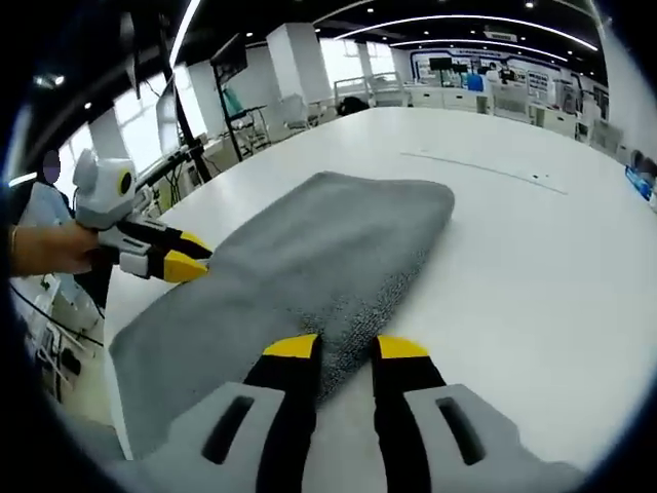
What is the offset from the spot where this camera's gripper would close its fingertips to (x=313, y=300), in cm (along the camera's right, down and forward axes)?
(-2.8, -1.7, 0.4)

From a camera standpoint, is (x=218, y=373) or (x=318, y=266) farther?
(x=318, y=266)

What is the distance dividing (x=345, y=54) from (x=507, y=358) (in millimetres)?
6245

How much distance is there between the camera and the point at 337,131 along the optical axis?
1.911 feet

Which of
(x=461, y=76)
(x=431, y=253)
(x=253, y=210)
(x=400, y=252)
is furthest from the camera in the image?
(x=461, y=76)

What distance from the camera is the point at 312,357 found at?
0.084 m

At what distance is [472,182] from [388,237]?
17.5 centimetres

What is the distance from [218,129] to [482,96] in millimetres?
4503

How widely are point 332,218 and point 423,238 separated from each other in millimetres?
83

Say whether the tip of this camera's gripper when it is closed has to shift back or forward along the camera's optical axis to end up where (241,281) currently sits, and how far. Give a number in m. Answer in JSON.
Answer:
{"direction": "forward", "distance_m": 0.030}

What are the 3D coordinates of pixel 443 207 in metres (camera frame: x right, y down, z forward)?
(0.088, -0.026, 0.168)

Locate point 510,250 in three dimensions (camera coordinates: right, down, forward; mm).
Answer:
(150, 10, 147)

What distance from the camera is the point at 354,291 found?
0.130 metres

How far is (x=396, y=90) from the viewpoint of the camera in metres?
2.159

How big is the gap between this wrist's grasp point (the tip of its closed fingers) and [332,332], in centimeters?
2.2

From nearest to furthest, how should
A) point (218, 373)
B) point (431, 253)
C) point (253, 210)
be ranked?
point (218, 373) → point (431, 253) → point (253, 210)

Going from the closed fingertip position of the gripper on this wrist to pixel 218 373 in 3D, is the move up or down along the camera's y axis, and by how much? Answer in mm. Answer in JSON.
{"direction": "down", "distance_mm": 28}

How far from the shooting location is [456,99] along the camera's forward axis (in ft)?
5.846

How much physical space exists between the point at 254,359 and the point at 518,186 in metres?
0.344

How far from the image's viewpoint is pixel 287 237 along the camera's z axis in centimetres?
18.8

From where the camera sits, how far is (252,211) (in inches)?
11.60

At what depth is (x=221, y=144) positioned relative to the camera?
5.465ft

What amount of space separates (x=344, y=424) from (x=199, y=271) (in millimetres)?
180

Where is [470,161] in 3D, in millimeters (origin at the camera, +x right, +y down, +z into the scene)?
(210, -124, 287)

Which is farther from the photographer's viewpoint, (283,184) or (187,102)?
(187,102)

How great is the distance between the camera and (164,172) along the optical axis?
18.18 inches

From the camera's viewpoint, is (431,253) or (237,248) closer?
(431,253)
